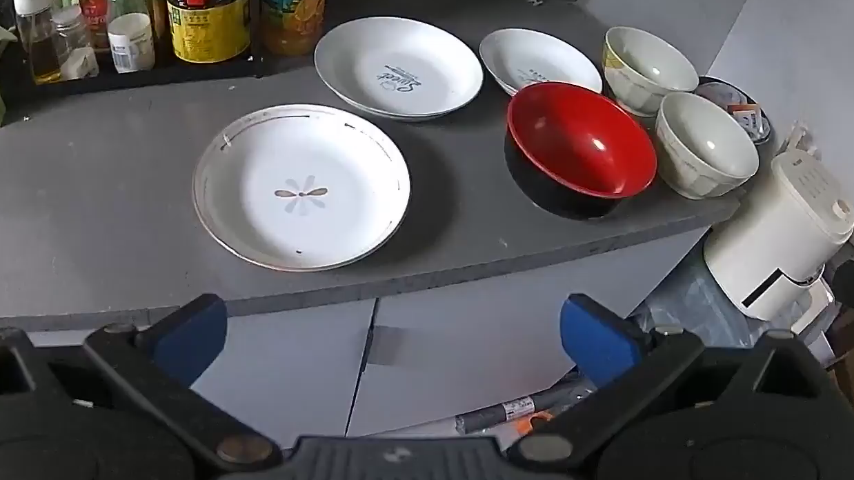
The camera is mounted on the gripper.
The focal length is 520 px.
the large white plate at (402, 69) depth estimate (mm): 642
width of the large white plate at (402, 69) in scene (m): 0.201
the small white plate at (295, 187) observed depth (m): 0.486
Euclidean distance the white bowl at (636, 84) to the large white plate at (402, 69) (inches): 12.1
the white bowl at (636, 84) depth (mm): 614
